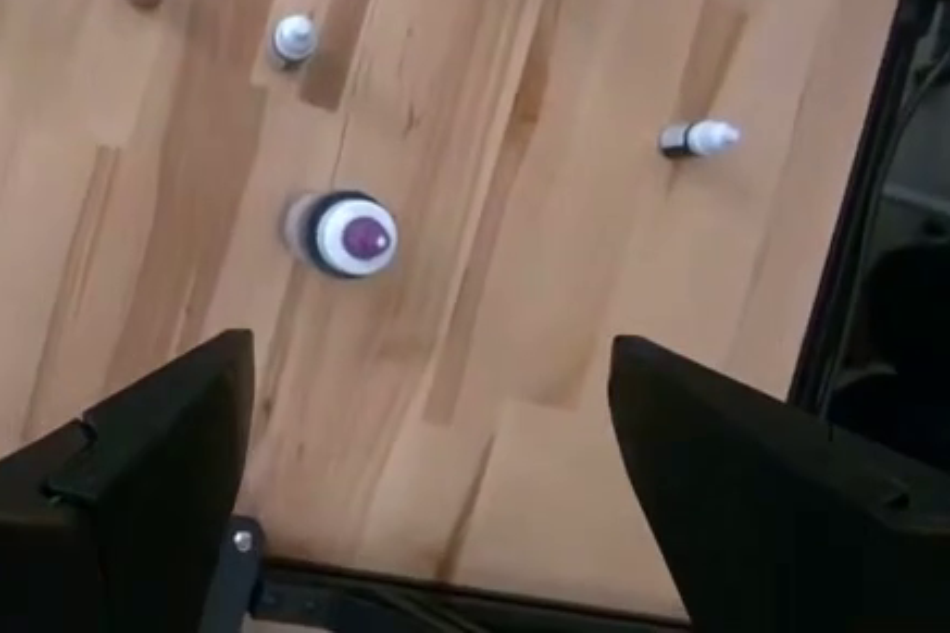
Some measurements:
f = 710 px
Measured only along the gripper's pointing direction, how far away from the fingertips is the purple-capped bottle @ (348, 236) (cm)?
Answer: 13.9 centimeters
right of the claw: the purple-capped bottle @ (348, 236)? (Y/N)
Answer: N
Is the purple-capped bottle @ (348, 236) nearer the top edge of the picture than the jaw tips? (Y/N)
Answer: Y
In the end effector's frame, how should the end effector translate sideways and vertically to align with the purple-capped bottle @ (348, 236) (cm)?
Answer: 2.2 centimeters to the left, 2.6 centimeters down
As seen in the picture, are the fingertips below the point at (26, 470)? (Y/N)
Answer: N
